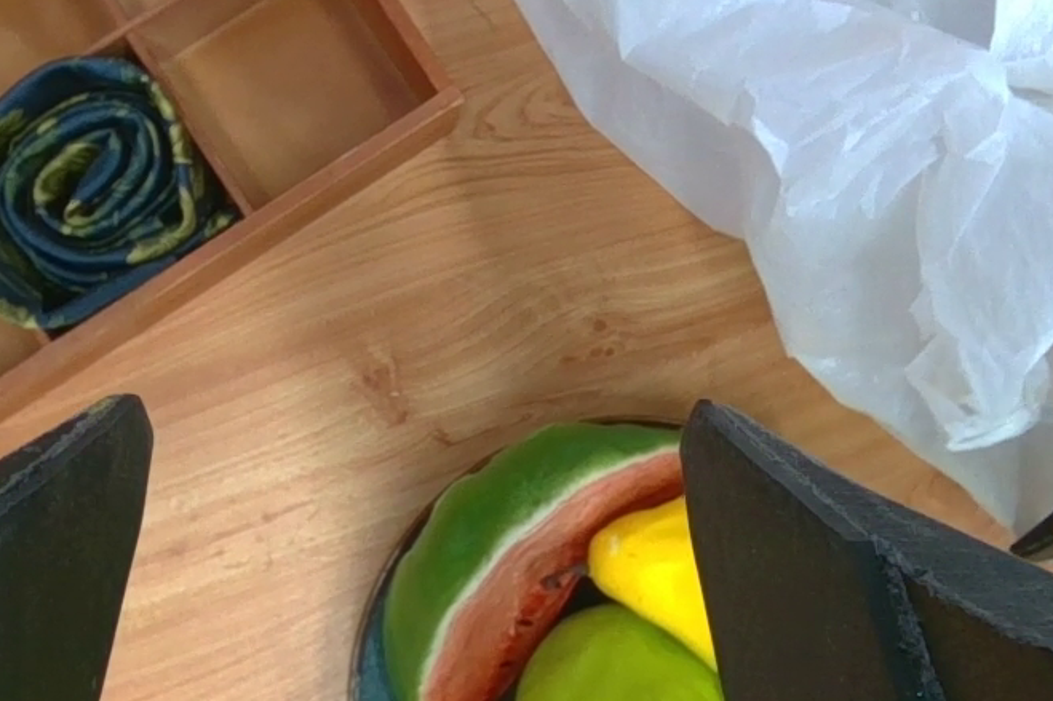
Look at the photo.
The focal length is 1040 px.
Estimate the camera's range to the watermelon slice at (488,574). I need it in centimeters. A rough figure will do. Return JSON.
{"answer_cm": 35}
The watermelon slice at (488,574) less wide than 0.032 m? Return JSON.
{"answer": false}
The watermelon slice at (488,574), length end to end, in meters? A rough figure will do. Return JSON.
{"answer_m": 0.12}
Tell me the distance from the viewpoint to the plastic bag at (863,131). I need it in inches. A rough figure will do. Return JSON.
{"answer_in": 10}
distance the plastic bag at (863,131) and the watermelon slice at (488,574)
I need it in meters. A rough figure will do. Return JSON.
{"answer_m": 0.18}
